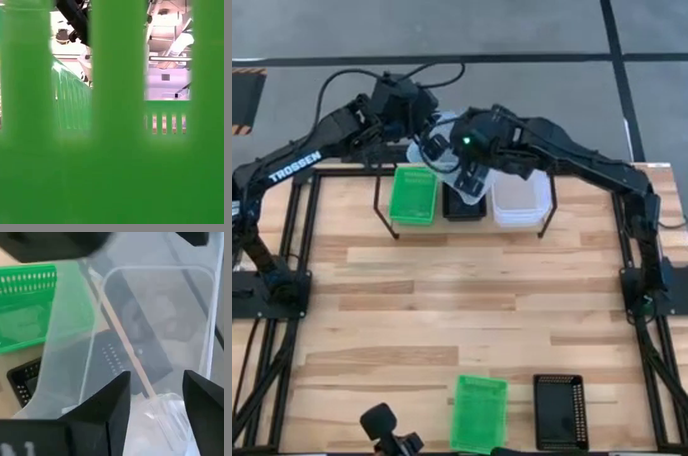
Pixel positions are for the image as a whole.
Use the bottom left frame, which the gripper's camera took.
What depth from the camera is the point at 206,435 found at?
74mm

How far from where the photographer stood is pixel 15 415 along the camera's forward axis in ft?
1.10

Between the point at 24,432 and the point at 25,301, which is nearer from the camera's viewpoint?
the point at 24,432

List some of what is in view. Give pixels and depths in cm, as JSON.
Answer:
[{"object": "green basket", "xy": [13, 307], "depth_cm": 37.2}]

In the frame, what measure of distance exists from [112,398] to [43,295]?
0.35 m

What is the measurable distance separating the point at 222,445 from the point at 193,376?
0.114ft

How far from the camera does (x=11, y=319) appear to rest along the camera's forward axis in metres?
0.37

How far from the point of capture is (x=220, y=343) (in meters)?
1.75

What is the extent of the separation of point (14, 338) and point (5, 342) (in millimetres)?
15

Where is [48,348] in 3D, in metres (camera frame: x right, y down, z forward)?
(-0.106, 0.007, 0.358)

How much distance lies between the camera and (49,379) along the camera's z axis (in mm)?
352

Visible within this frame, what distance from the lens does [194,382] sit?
84mm

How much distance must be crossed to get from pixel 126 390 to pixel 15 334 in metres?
0.33

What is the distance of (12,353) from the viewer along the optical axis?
362 mm

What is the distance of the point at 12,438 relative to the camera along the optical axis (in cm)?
3.6

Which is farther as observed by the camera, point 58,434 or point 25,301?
point 25,301

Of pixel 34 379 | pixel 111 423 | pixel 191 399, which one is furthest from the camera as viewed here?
pixel 34 379

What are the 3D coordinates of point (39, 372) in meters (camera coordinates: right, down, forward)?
(-0.118, 0.048, 0.351)
